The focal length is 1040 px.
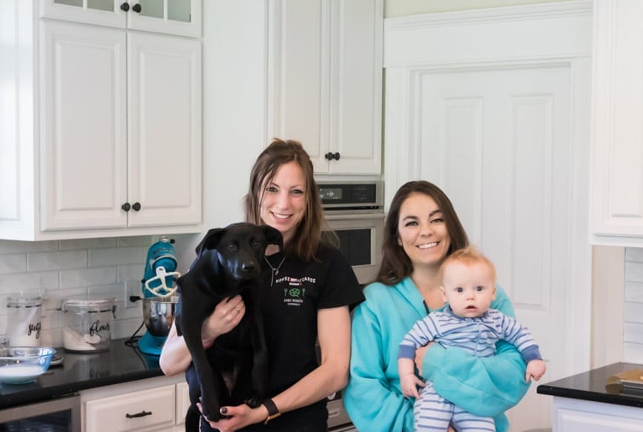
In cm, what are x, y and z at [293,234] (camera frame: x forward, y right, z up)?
(247, -7, -4)

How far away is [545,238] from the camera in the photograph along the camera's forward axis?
4277 mm

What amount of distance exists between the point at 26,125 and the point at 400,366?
1.92 m

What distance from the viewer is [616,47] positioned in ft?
11.5

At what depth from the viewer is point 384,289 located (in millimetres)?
2469

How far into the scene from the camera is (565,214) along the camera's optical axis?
4215mm

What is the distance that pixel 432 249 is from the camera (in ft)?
8.00

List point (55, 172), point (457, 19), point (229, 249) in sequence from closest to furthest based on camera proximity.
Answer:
point (229, 249) → point (55, 172) → point (457, 19)

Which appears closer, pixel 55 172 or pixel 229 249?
pixel 229 249

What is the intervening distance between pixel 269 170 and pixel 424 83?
2.33 metres

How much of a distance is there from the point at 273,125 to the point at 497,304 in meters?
1.87

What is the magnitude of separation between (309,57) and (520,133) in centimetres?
94

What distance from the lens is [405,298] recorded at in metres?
2.47

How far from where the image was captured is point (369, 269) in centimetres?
463

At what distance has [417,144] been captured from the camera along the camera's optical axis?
15.2 feet

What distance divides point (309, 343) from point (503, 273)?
2093 mm

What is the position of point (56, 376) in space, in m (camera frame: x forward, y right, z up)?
(3.50, -0.89, -0.54)

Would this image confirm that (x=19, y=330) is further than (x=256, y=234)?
Yes

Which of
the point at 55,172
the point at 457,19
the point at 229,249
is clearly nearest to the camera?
the point at 229,249

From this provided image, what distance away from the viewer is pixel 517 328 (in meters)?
2.40

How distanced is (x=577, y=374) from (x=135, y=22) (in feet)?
7.00

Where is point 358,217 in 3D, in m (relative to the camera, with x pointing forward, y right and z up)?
(4.53, 0.16, -0.01)

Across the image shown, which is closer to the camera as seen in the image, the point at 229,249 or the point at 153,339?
the point at 229,249
